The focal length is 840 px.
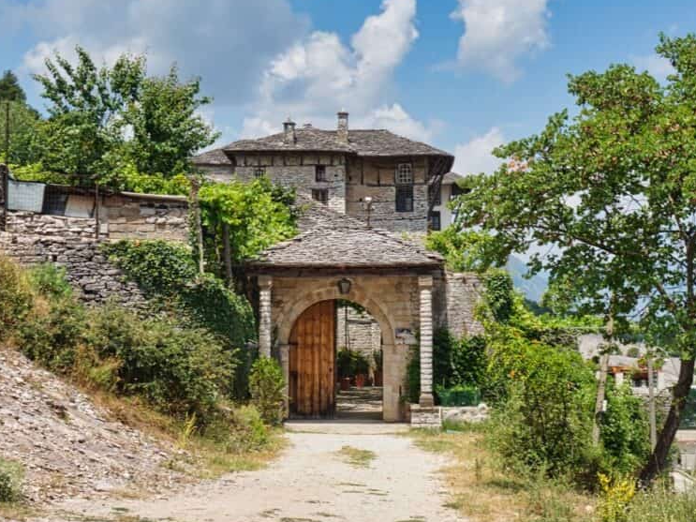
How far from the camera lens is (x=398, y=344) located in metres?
20.2

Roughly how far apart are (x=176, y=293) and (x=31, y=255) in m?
2.56

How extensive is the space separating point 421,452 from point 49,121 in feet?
64.9

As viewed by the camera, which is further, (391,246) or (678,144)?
(391,246)

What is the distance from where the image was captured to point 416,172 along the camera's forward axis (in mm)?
37115

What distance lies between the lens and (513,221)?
32.5 feet

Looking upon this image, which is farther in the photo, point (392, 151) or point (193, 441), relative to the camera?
point (392, 151)

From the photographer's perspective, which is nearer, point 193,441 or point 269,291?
point 193,441

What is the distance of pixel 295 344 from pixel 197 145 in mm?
10836

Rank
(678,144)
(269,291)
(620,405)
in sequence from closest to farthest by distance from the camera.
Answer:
(678,144)
(620,405)
(269,291)

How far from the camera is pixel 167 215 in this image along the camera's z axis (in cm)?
1589

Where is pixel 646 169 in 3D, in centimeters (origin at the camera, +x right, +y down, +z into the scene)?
(320, -98, 892)

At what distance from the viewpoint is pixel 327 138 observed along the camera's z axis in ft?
117

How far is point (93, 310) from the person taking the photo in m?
13.2

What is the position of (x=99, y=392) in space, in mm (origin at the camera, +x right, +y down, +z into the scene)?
(-3539, 1872, 11960)

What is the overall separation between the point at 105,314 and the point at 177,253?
105 inches

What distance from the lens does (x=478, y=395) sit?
1911 centimetres

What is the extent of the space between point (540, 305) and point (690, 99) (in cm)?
283

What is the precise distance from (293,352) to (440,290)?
4.09m

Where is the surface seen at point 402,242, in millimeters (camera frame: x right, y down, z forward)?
(1313, -451, 20182)

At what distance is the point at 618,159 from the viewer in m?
8.93

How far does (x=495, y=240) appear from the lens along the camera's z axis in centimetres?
1017

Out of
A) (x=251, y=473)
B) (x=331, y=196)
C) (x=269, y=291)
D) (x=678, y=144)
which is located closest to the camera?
(x=678, y=144)
